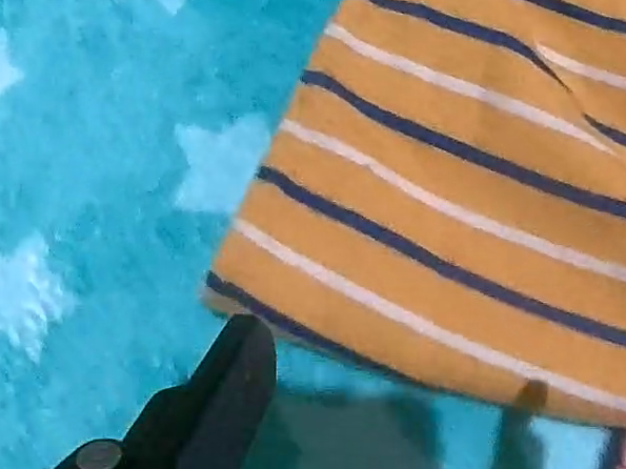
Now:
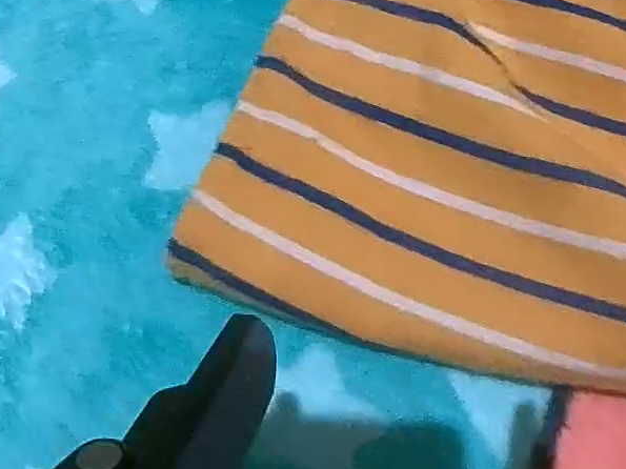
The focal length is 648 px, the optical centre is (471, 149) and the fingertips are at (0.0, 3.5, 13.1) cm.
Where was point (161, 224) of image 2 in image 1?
[193, 251]
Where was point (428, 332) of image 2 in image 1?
[487, 374]
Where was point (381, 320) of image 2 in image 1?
[437, 361]
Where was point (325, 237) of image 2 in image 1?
[377, 271]
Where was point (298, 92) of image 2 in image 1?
[348, 112]
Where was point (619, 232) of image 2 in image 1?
out of view
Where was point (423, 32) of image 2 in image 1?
[485, 52]
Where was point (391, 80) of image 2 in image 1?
[451, 103]
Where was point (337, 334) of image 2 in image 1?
[389, 375]
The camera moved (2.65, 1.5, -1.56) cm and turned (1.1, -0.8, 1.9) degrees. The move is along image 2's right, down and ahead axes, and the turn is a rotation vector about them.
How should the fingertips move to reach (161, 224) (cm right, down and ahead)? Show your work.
Match in image 1: (193, 251)
Lens distortion: large, but it has little effect on this depth
Without the rotation = (193, 251) rotated by (-1.1, 0.8, -1.9) degrees = (206, 272)
Parallax in y = 272 - 224 = 48 px
Pixels from centre = 272 - 149 = 123 px
Depth = (focal length · move down - pixels from centre · move ahead) / parallax = (648 · 1.5 - 123 · (-1.56)) / 48 = (972 - (-191.88)) / 48 = 1163.88 / 48 = 24.2 cm
Right of the camera ≈ -12.6 cm
Down from the camera ≈ 3.1 cm
From the fingertips = (right, down, depth) - fingertips = (-12.6, 3.1, 24.2) - (0.0, 3.5, 13.1) = (-12.6, -0.4, 11.1) cm
Is that point where the fingertips would close? no
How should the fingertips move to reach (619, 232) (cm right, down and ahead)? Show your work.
Match in image 1: out of view, so can't triangulate
Estimated depth ≈ 21.6 cm
Right of the camera = (x - centre x) · depth / focal length = (619 - 471) · 21.6 / 648 = 4.9 cm
Down from the camera = (y - centre y) · depth / focal length = (232 - 149) · 21.6 / 648 = 2.8 cm
From the fingertips = (right, down, depth) - fingertips = (4.9, 2.8, 21.6) - (0.0, 3.5, 13.1) = (4.9, -0.7, 8.5) cm
Is that point where the fingertips would close? no
